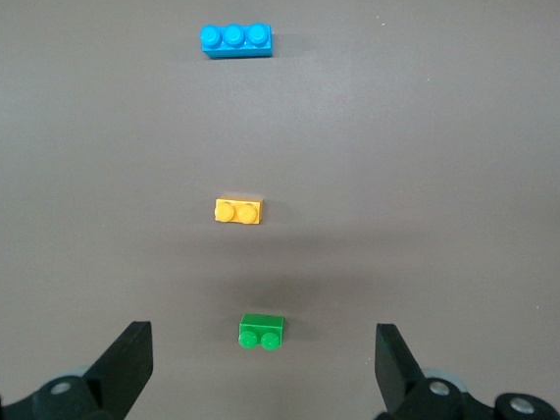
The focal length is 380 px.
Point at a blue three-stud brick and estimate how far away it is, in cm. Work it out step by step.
Position in the image: (230, 41)
Opposite edges: (201, 42), (271, 39)
Apparent size = sqrt((271 - 201)^2 + (42 - 39)^2) = 70 px
True size ≈ 9.3 cm
Distance = focal length * true size / apparent size = 380 * 9.3 / 70 = 50.5 cm
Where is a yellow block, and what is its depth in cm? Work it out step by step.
Position in the image: (230, 209)
Opposite edges: (215, 208), (261, 211)
Apparent size = sqrt((261 - 215)^2 + (211 - 208)^2) = 46 px
True size ≈ 6.4 cm
Distance = focal length * true size / apparent size = 380 * 6.4 / 46 = 52.9 cm
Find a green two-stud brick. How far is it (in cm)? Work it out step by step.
Position in the image: (259, 329)
Opposite edges: (239, 330), (282, 333)
Apparent size = sqrt((282 - 239)^2 + (333 - 330)^2) = 43 px
True size ≈ 6.3 cm
Distance = focal length * true size / apparent size = 380 * 6.3 / 43 = 55.7 cm
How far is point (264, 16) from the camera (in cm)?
54.3
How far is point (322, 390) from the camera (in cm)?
60.0
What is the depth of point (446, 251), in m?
0.57
